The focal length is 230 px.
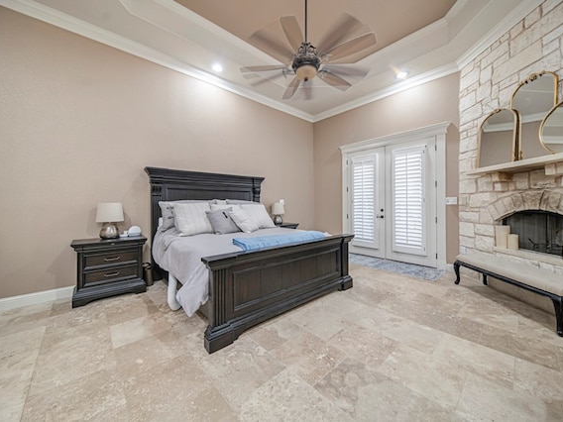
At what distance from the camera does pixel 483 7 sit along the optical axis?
2643 mm

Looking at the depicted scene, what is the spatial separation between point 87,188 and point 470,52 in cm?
553

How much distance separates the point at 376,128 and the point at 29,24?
202 inches

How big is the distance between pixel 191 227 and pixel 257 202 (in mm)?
1748

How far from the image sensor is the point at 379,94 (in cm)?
450

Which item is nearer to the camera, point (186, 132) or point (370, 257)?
point (186, 132)

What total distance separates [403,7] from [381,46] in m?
0.63

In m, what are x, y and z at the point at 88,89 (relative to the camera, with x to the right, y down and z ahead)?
(-2.43, -1.53, 2.92)

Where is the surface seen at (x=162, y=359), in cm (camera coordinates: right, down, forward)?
(-88, 109, 169)

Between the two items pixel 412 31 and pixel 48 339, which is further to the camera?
pixel 412 31

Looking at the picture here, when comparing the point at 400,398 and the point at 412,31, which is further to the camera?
the point at 412,31

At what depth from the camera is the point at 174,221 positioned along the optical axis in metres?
3.13

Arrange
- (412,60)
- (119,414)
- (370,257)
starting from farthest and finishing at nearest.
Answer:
(370,257)
(412,60)
(119,414)

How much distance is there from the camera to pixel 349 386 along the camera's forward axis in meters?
1.43

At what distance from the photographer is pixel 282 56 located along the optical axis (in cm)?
235

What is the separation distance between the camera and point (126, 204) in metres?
3.20

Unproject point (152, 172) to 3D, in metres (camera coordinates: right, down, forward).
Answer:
(-1.86, -0.55, 3.32)

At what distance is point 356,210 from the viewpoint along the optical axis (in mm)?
4990

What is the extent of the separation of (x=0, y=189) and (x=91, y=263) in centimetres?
118

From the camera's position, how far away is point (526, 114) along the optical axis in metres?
2.66

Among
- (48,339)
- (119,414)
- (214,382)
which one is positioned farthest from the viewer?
(48,339)

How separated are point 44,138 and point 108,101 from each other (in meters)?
0.85

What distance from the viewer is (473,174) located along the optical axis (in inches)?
130
